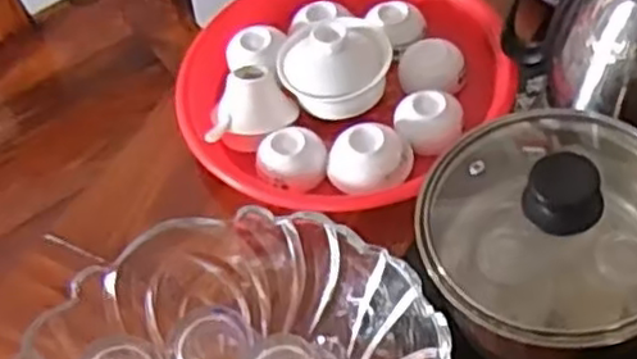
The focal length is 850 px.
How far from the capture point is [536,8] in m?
0.689

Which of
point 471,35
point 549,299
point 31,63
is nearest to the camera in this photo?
point 549,299

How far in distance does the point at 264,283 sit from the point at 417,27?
0.278 meters

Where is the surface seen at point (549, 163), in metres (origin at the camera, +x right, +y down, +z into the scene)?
(0.124, -0.009, 0.448)

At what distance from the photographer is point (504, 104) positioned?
63.2cm

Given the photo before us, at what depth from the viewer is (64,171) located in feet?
3.807

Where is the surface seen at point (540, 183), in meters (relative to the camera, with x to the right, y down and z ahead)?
(0.120, 0.002, 0.450)

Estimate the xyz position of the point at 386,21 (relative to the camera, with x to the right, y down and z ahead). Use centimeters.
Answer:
(5.6, -12.7, 69.0)

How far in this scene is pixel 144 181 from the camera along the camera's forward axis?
0.651 metres

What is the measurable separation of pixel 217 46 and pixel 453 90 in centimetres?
19.3

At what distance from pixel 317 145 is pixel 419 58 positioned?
0.369ft

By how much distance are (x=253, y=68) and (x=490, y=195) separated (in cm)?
20.8

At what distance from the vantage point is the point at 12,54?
50.83 inches

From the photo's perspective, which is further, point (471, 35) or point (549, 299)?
point (471, 35)

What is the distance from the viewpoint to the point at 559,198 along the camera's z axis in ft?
1.471

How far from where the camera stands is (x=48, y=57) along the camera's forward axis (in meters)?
1.288

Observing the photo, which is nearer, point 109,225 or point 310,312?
point 310,312

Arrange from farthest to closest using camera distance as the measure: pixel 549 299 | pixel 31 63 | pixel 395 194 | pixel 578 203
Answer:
pixel 31 63 > pixel 395 194 > pixel 549 299 > pixel 578 203

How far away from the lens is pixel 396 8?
688 mm

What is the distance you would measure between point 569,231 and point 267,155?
0.245m

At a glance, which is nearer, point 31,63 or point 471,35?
point 471,35

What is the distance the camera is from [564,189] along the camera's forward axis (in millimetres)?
448

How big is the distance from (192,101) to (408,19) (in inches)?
7.25
